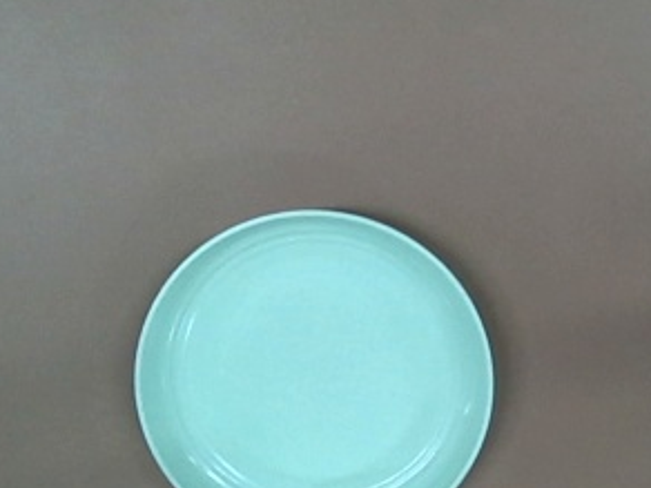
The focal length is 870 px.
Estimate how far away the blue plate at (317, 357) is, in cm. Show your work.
Physical span ≈ 19.6 cm
Opposite edges: (137, 382), (491, 382)
Span in the image = 491 - 137 = 354 px
Distance from the camera = focal length · physical span / span in the image = 870 · 19.6 / 354 = 48.2 cm
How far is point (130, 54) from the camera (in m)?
0.466
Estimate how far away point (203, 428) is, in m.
0.497
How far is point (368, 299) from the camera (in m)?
0.488
